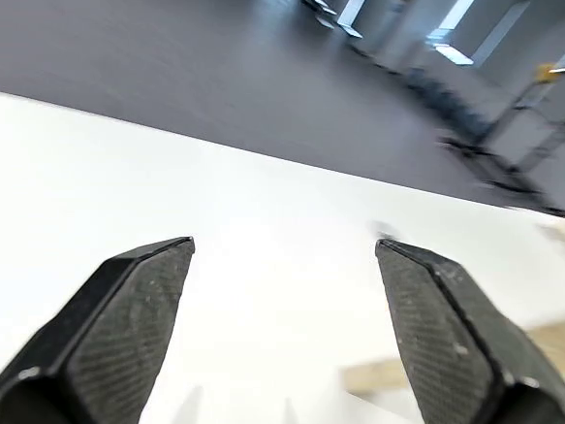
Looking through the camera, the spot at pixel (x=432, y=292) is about sixty-three millimetres away.
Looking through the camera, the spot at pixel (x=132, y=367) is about sixty-four millimetres away.
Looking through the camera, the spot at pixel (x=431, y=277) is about sixty-four millimetres away.
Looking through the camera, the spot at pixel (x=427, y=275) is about sixty-five millimetres away.
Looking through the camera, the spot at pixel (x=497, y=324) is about fifty-two millimetres away.
